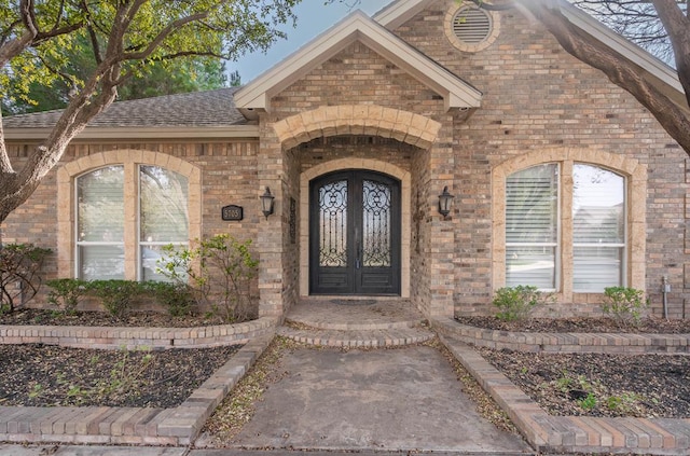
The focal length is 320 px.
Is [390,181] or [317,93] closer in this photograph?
[317,93]

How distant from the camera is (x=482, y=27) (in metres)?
5.49

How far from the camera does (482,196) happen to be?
17.4ft

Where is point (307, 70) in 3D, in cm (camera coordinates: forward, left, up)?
(486, 56, 236)

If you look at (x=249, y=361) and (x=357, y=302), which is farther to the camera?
(x=357, y=302)

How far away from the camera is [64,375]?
3436mm

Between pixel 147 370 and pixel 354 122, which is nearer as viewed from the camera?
pixel 147 370

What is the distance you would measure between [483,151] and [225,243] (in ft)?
15.0

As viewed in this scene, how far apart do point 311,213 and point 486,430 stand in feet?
15.8

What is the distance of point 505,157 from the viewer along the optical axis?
5.32 m

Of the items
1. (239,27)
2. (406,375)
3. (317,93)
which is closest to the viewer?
(406,375)

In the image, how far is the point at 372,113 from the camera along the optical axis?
15.9 feet

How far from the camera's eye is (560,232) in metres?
5.38

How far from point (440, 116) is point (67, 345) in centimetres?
606

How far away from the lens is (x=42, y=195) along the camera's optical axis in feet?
18.2

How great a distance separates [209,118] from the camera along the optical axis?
5879 mm

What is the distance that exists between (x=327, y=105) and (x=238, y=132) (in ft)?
5.06

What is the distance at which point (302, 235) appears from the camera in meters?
6.48

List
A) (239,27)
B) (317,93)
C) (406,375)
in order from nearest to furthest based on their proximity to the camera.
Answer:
(406,375) < (317,93) < (239,27)

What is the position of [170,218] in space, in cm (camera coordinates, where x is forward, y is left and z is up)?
(570, 306, 17)

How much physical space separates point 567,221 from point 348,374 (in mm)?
4343

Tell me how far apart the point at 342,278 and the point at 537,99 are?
468 centimetres

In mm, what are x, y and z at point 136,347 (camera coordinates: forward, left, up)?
(4152, 2669, -1531)
